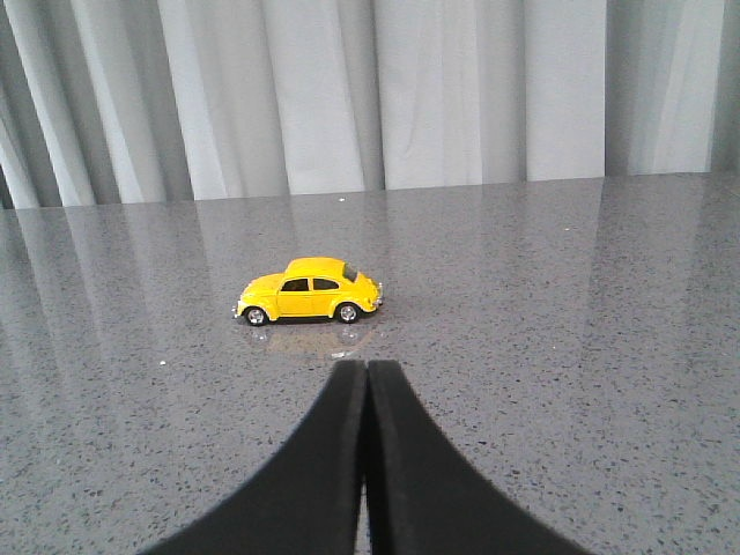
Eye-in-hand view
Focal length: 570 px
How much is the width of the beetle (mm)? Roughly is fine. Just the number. 45
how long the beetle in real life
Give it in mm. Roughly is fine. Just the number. 102
